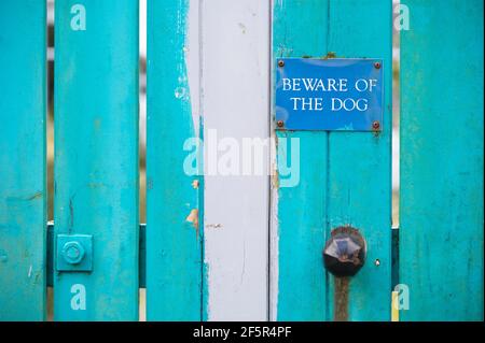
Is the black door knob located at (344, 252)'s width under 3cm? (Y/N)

N

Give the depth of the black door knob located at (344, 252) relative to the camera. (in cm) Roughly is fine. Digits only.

100

